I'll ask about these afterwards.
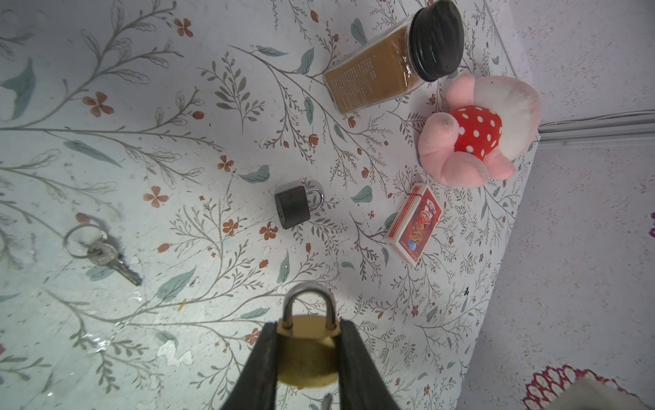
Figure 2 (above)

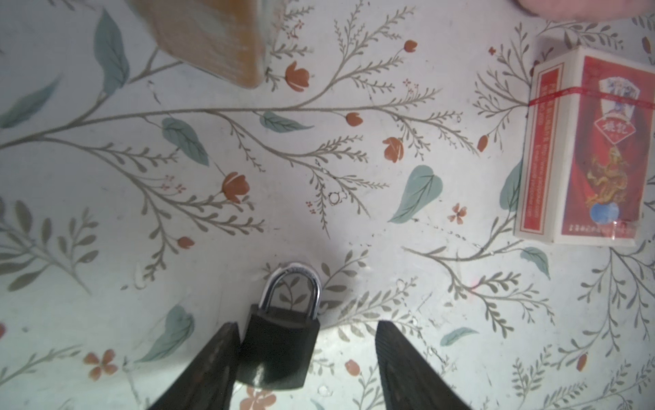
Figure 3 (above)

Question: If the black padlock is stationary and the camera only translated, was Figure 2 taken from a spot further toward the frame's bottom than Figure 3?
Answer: Yes

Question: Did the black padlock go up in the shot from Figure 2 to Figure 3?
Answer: No

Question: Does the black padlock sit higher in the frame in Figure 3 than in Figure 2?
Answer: No

